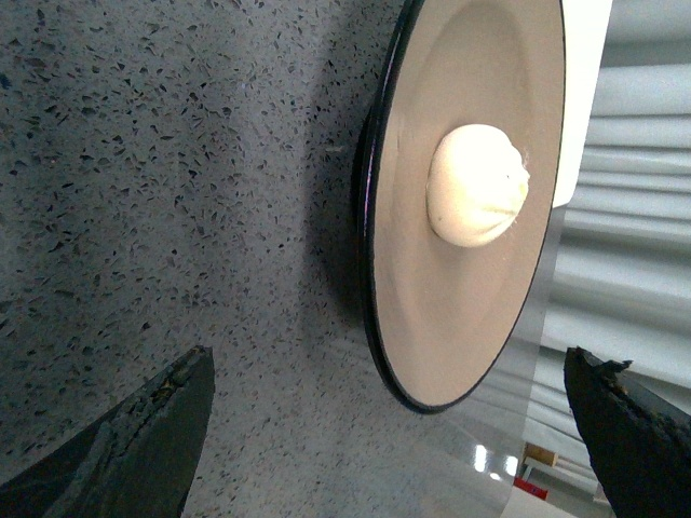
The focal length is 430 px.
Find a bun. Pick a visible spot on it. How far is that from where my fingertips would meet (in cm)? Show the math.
Where the fingertips would meet: pixel (379, 360), depth ~ 10.0 cm
Bun: pixel (476, 185), depth ~ 18.6 cm
Forward = object depth - fingertip depth = 18.6 - 10.0 = 8.6 cm
Right of the fingertips ~ 4.9 cm
Down from the fingertips ~ -5.7 cm
Total distance = sqrt(forward**2 + right**2 + down**2) = sqrt(8.6**2 + 4.9**2 + (-5.7)**2) = 11.4 cm
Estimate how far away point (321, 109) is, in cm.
16.8
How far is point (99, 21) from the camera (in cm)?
10.2
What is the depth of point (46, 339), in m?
0.11
